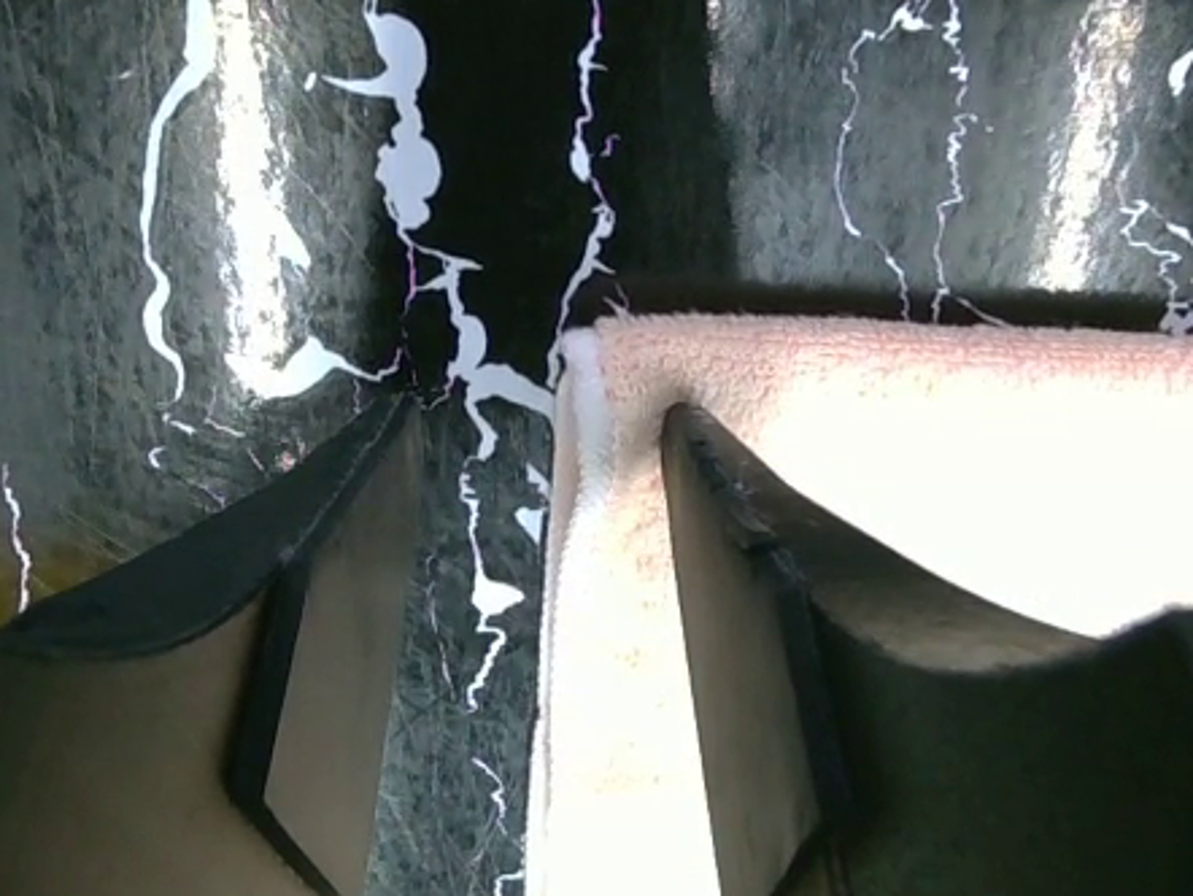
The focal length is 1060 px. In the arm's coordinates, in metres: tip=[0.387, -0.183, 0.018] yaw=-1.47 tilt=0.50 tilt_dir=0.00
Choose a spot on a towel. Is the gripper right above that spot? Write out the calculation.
Towel: pixel (1099, 479)
Where the gripper would land: (539, 413)
Error right in the image: about 0.083 m
Error up in the image: about -0.008 m
Image right, in the arm's axes = (cos(yaw), sin(yaw)) = (cos(-1.47), sin(-1.47)) = (0.101, -0.995)
Image up, in the arm's axes = (-sin(yaw), cos(yaw)) = (0.995, 0.101)
Move = error right * image right + error up * image up = 0.083 * (0.101, -0.995) + (-0.008) * (0.995, 0.101) = (0.000, -0.083) m
Goal = tip + move = (0.387, -0.183) + (0.000, -0.083) = (0.387, -0.266) m
Length of the move = sqrt(0.000^2 + (-0.083)^2) = 0.083 m
Lined up (within 0.02 m)? 0.083 >= 0.02, so no
